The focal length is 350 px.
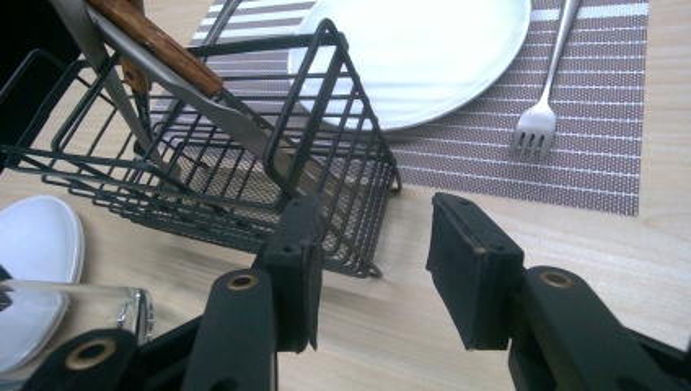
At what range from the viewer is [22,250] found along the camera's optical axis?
36.2cm

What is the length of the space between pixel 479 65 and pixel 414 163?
0.298ft

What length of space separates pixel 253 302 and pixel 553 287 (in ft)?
0.185

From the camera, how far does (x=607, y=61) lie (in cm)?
23.9

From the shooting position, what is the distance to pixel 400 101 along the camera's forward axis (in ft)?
0.910

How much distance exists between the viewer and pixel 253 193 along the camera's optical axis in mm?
296

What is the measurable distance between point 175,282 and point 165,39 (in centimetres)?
19.6

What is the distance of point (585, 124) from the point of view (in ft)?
0.744

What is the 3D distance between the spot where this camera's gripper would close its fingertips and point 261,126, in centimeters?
11.2

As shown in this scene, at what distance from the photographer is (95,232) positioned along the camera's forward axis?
0.350 m

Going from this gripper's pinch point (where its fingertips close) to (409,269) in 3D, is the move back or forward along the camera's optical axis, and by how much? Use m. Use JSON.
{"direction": "forward", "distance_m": 0.116}

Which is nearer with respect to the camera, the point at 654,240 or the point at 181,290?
the point at 654,240

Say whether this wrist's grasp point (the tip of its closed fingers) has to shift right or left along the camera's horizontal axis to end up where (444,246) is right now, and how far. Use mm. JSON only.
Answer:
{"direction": "right", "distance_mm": 17}

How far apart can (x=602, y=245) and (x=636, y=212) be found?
0.088 ft

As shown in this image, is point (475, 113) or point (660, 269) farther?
point (475, 113)

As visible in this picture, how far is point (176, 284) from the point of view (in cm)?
28.9

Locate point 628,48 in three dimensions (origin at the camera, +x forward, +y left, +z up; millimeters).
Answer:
(238, -192, 101)

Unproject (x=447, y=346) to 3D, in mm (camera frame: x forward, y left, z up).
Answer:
(204, -59, -86)

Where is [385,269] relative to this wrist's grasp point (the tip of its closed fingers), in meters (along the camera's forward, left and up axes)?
(0.122, -0.018, -0.040)

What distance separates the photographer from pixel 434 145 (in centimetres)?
25.8

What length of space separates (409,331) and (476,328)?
0.147 metres

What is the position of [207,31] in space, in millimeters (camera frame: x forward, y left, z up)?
(429, 168, 202)

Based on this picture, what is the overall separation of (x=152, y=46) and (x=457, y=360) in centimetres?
23.0

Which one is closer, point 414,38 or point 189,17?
point 414,38

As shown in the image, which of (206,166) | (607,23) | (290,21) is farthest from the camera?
(290,21)

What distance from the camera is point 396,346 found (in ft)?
0.700

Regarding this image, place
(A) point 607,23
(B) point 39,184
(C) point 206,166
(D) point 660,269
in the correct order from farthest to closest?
(B) point 39,184 > (C) point 206,166 > (A) point 607,23 > (D) point 660,269
